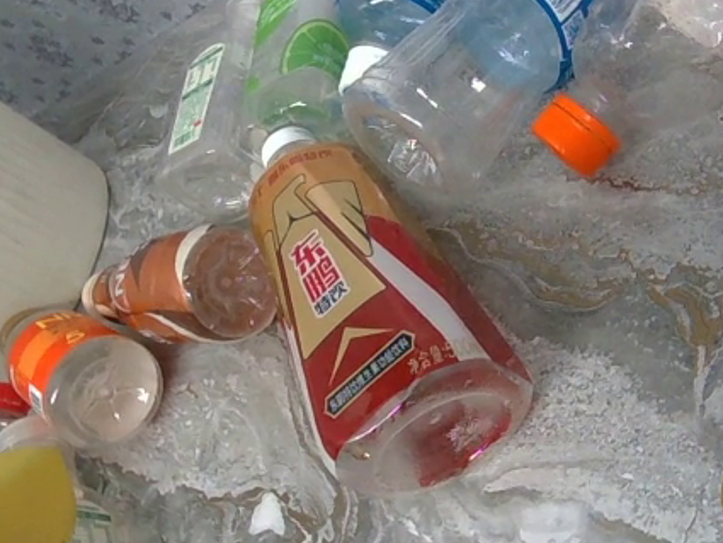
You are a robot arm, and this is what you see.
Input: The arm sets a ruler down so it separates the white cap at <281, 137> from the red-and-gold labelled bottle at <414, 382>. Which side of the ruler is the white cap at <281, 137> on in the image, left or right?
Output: left
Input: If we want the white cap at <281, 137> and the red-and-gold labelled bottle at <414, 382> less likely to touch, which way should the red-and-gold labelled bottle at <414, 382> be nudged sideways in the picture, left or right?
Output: right
